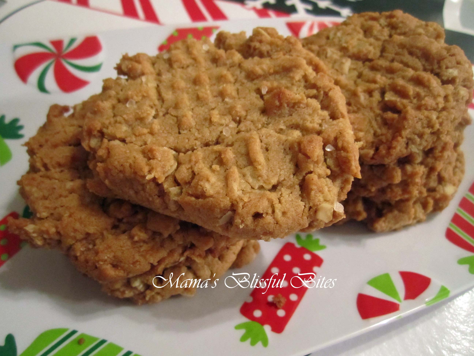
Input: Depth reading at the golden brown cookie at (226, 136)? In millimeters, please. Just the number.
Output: 137
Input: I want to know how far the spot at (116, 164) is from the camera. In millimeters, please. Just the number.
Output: 132
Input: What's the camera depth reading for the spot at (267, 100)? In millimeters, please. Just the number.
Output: 141
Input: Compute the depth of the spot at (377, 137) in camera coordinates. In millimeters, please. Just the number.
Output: 149
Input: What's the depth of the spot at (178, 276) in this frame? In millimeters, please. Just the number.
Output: 145
